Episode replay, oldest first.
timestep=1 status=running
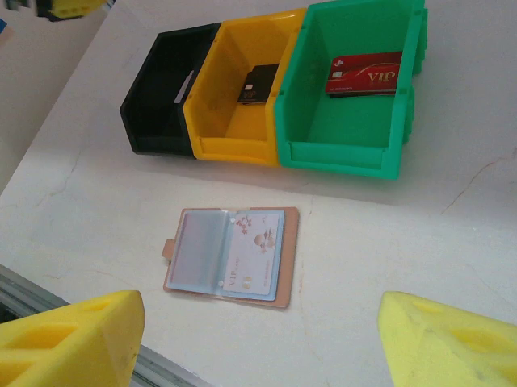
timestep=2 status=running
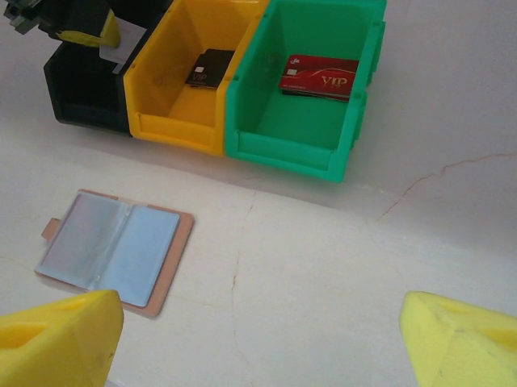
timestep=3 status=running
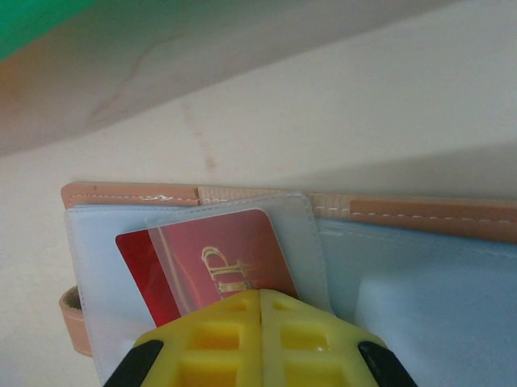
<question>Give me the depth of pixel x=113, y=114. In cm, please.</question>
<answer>9.7</answer>
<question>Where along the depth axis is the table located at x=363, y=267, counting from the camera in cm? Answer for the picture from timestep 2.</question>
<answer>27.9</answer>
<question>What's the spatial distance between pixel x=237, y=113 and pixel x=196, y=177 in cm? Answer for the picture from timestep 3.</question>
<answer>2.3</answer>
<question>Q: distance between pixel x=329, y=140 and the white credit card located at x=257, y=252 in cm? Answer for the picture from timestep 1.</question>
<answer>15.0</answer>
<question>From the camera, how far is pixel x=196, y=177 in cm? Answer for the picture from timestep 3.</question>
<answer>9.2</answer>
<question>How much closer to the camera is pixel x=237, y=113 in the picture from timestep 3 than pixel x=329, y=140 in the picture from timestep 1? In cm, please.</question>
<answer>27.9</answer>
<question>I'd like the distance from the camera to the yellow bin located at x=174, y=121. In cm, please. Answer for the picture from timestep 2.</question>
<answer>33.4</answer>
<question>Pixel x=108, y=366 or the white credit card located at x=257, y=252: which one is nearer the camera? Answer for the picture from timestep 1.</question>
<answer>pixel x=108, y=366</answer>
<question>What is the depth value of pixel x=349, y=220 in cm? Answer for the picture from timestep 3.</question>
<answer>7.7</answer>
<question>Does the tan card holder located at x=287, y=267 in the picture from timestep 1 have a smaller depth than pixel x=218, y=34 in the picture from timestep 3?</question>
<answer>no</answer>
